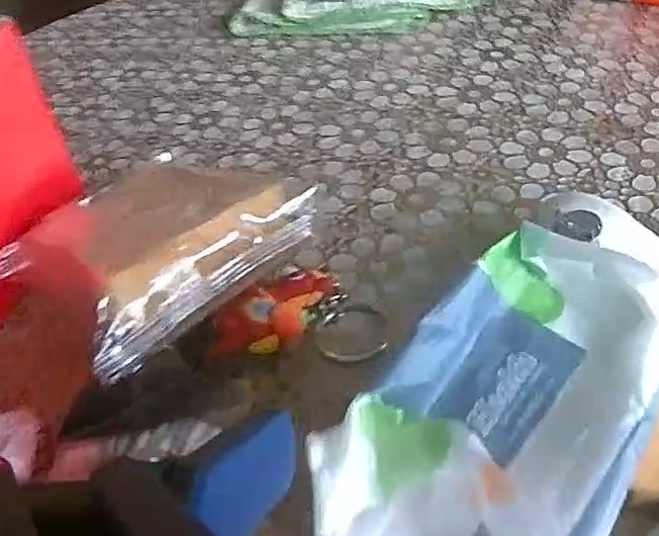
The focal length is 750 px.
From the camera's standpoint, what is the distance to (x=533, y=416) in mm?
167

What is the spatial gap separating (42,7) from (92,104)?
1.970 m

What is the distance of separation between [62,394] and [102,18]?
0.392m

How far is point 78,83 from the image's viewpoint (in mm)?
496

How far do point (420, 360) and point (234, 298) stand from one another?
0.111 metres

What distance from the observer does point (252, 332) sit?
0.890ft

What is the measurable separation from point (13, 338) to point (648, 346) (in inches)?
10.42

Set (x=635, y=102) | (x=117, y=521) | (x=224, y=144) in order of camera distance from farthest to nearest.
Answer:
(x=224, y=144)
(x=635, y=102)
(x=117, y=521)

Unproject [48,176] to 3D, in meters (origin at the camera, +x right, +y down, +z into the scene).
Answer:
(-0.139, -0.042, 0.348)

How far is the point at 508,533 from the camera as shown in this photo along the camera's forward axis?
0.152 meters

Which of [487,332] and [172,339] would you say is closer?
[487,332]

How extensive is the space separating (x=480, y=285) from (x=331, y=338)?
0.328ft

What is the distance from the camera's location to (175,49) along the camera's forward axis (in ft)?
1.640

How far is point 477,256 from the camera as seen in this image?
11.60 inches

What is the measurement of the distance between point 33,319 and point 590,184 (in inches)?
10.05

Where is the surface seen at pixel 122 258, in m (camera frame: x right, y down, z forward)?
(-0.074, -0.003, 0.260)

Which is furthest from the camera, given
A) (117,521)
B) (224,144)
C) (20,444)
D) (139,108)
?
(139,108)

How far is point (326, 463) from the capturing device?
179mm

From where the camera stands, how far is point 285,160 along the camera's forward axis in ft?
1.216

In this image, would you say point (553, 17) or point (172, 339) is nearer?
point (172, 339)

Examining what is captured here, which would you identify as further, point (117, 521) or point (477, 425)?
point (477, 425)

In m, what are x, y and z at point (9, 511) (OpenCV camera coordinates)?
(-0.039, 0.028, 0.081)

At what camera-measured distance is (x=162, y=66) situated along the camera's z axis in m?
0.483
